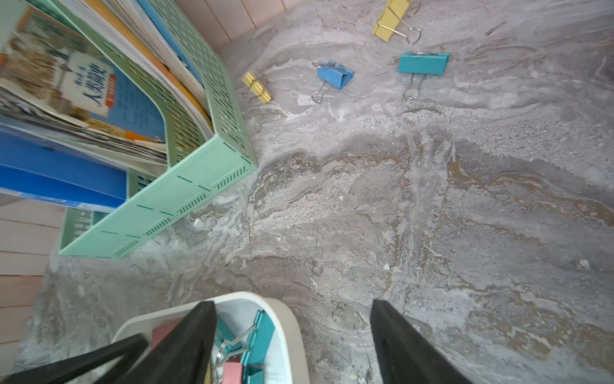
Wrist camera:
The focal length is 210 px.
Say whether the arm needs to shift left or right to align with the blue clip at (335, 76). Right
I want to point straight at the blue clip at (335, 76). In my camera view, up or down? Up
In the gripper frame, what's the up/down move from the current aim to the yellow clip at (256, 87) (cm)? Up: 7.1 centimetres
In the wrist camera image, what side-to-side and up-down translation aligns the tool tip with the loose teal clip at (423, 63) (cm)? Right: 15.5 centimetres; up: 10.0 centimetres
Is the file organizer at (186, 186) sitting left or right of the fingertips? Left
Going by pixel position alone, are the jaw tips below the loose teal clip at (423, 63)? Yes
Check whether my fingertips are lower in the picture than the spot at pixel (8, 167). Yes
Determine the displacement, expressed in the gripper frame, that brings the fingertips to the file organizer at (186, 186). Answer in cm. Left: 15.9 centimetres; down: 4.8 centimetres; forward: 21.7 centimetres
